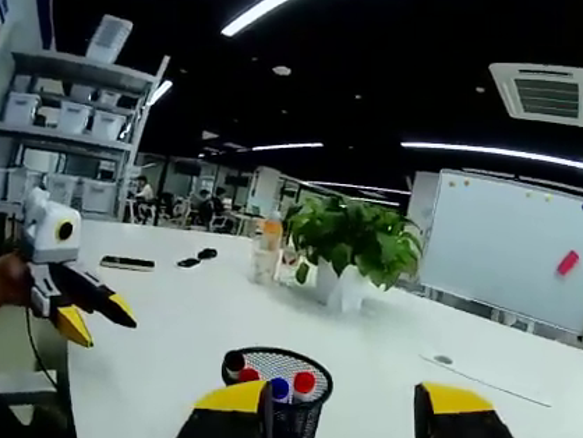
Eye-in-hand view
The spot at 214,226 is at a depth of 5675mm.
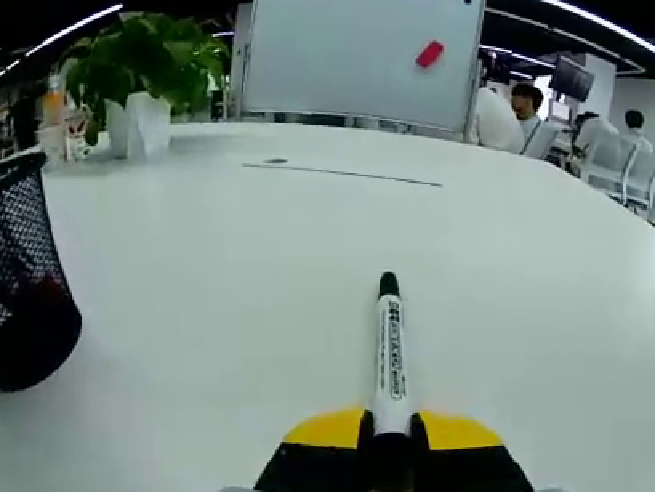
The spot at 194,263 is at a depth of 231mm.
